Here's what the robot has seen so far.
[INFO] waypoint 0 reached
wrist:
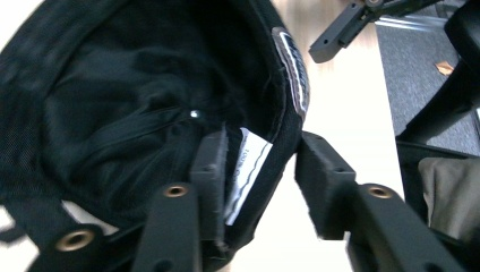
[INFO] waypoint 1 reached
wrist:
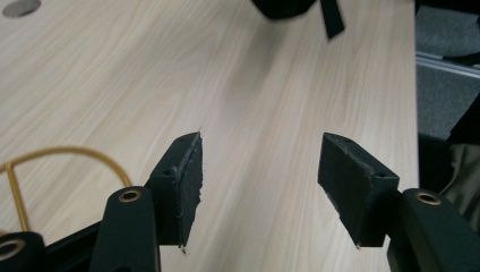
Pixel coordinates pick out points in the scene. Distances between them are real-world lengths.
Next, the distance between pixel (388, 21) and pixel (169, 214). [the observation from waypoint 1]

About 0.366 m, straight-line.

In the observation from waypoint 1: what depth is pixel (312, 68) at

About 0.273 m.

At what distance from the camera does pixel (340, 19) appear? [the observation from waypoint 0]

Around 0.161 m.

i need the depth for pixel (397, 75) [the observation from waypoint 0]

1.089 m, roughly.

